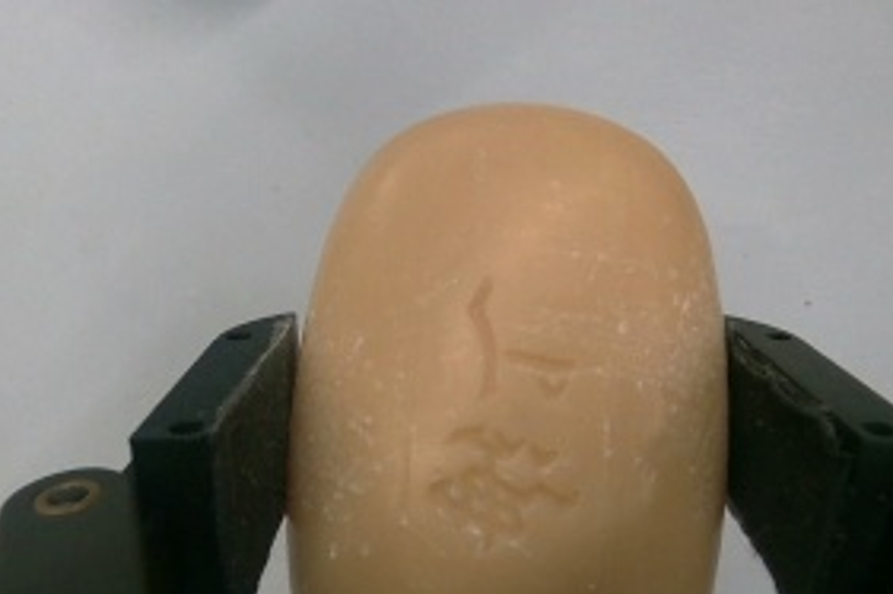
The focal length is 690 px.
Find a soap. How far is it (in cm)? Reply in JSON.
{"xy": [506, 433], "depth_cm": 8.2}
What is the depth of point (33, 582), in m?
0.060
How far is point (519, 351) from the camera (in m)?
0.084
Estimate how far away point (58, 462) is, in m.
0.177
